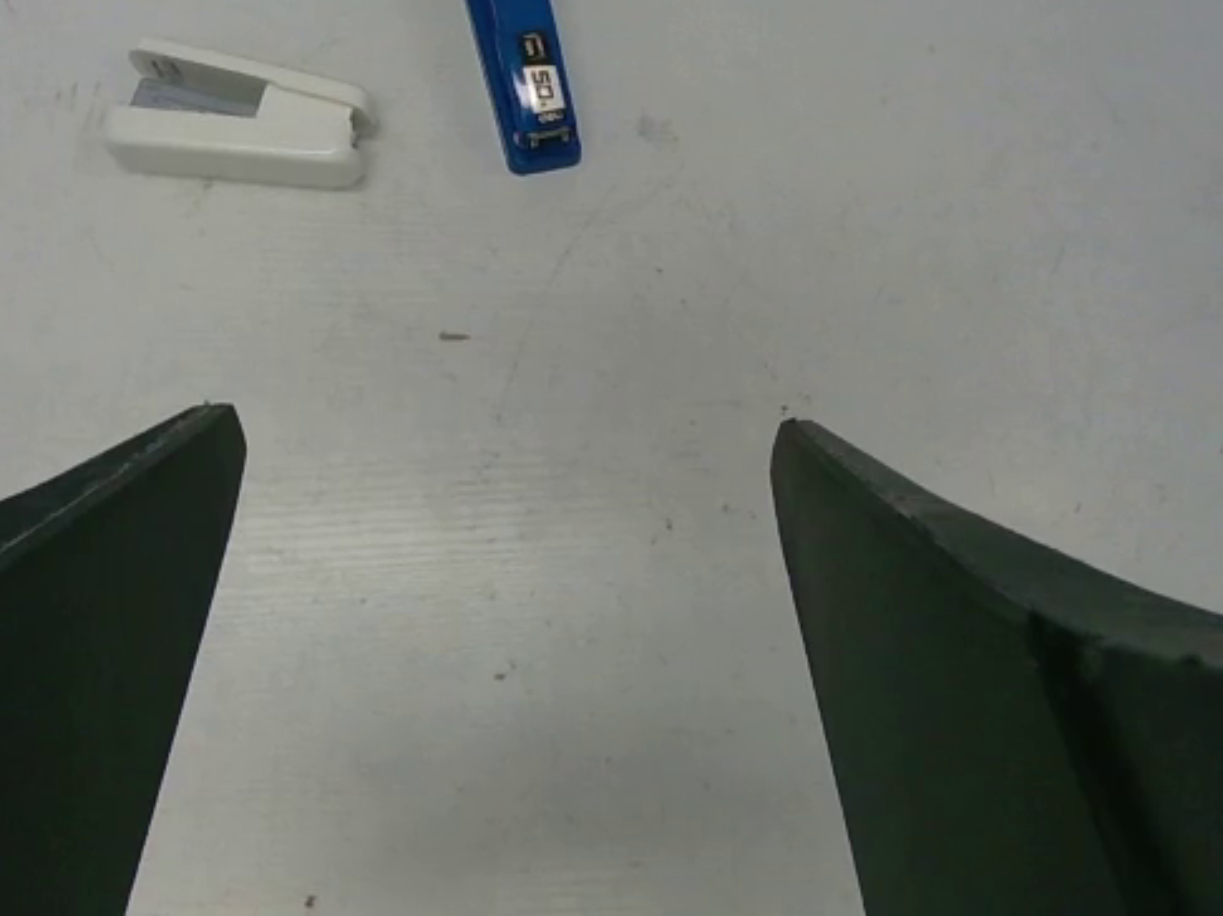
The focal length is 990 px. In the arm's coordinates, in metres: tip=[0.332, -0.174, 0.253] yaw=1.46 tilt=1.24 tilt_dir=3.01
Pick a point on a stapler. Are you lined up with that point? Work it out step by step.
Stapler: at (509, 1)
Where the gripper would land if lowered straight down: (477, 589)
Gap right in the image ≈ 0.004 m
Gap up in the image ≈ 0.227 m
Image right, in the arm's axes = (cos(yaw), sin(yaw)) = (cos(1.46), sin(1.46)) = (0.111, 0.994)
Image up, in the arm's axes = (-sin(yaw), cos(yaw)) = (-0.994, 0.111)
Move = gap right × image right + gap up × image up = 0.004 × (0.111, 0.994) + 0.227 × (-0.994, 0.111) = (-0.225, 0.029) m
Target = tip + move = (0.332, -0.174) + (-0.225, 0.029) = (0.107, -0.145) m
Distance to move = √((-0.225)² + 0.029²) = 0.227 m
Lined up (within 0.02 m)? 0.227 ≥ 0.02, so no
